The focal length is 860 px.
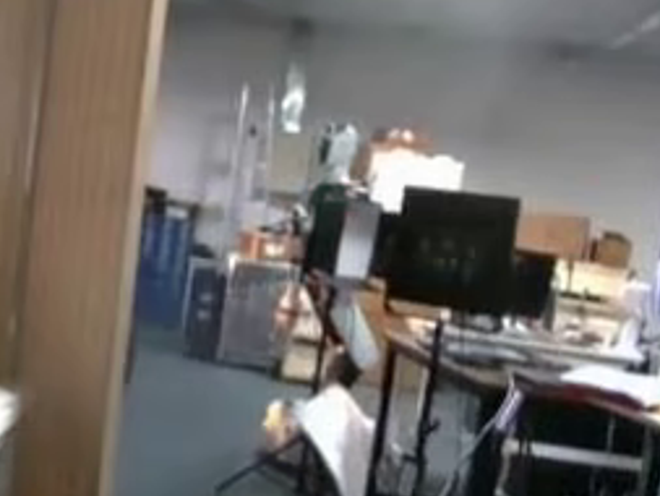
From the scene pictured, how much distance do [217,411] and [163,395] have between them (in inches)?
14.90

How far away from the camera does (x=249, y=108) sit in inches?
281.36

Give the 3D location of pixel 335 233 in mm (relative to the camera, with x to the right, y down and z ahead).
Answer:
(7, -47, 3164)

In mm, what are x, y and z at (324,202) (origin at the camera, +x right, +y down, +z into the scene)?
(-33, -166, 3285)

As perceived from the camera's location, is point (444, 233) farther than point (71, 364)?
Yes

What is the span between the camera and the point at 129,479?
329.3 cm

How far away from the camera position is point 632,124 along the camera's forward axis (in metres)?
7.273

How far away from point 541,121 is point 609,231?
103.1 centimetres

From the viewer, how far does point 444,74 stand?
7296 mm

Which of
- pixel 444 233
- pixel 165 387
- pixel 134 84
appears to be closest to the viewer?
pixel 134 84

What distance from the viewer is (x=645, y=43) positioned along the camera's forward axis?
7.196m

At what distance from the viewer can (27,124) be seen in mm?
1382

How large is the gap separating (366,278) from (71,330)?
2078 millimetres

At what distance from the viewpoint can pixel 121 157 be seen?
103.7 cm

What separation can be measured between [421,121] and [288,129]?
1.096 metres

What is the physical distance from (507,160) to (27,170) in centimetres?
622.0

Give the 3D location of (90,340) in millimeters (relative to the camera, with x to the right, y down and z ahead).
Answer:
(-314, 120, 1084)

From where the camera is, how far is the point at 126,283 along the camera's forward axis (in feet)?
3.325

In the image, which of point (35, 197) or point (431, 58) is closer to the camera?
point (35, 197)

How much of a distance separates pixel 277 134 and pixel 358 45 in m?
0.976

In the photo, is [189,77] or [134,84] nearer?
[134,84]

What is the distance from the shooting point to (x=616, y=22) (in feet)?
23.429

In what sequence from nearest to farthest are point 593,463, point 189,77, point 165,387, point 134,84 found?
point 134,84 → point 593,463 → point 165,387 → point 189,77
